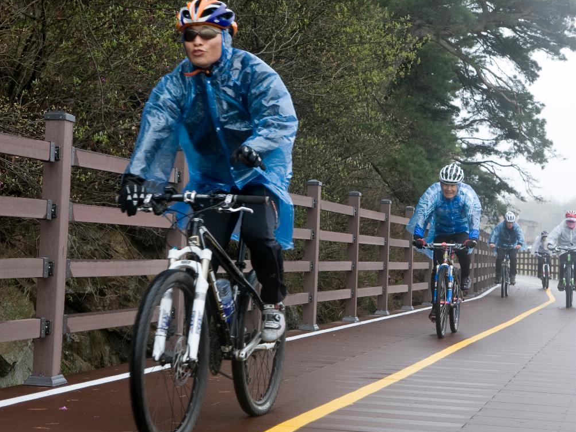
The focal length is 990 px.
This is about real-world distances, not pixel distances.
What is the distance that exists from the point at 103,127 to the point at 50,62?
1.01 meters

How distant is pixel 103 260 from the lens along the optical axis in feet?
22.7

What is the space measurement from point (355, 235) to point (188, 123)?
8060mm

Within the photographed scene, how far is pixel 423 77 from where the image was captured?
2799 centimetres

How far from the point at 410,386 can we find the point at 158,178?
108 inches

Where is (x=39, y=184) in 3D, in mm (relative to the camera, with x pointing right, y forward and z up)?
(-2345, 9398, 298)

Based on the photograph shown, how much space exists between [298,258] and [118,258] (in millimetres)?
5397

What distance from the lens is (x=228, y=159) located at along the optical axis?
525cm

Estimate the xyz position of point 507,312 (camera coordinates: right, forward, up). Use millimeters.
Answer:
(3677, 16613, -1607)

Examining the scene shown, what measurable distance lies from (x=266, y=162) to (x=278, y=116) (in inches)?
11.7

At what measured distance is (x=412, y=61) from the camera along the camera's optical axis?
23167mm

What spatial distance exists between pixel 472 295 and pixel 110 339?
1430 cm

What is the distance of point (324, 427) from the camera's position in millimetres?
5190

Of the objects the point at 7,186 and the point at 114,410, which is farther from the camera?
the point at 7,186

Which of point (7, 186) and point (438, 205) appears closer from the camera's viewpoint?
point (7, 186)

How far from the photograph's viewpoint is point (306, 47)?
14695mm

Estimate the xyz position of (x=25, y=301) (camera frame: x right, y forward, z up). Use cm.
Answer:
(-246, 933, -80)

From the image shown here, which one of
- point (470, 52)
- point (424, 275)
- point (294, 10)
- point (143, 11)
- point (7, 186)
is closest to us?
point (7, 186)

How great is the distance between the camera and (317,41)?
14921 millimetres

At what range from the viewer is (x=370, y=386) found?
676 cm

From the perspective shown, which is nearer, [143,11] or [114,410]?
[114,410]

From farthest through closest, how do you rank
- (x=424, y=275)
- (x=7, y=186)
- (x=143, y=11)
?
1. (x=424, y=275)
2. (x=143, y=11)
3. (x=7, y=186)

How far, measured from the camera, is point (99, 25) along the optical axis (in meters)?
10.5
